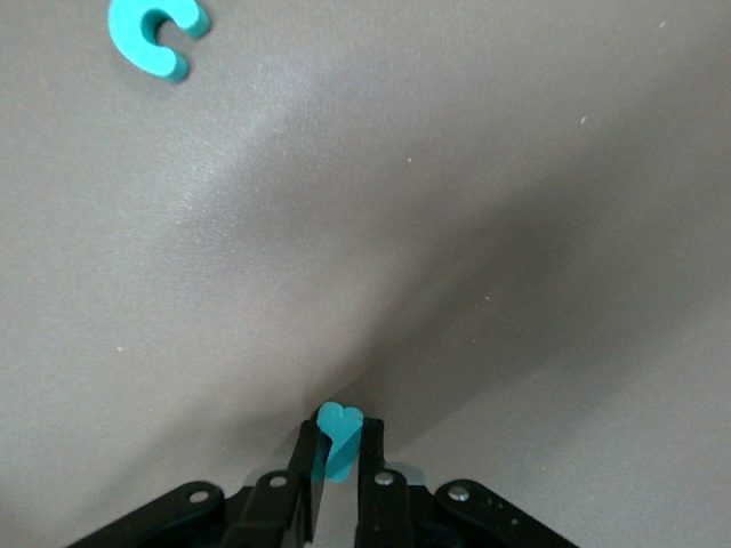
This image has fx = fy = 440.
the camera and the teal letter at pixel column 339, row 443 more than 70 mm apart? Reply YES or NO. YES
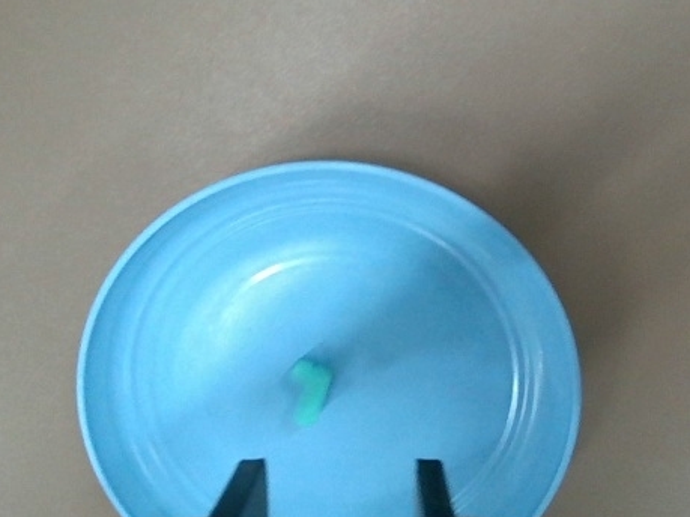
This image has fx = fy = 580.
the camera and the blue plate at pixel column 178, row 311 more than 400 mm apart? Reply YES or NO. NO
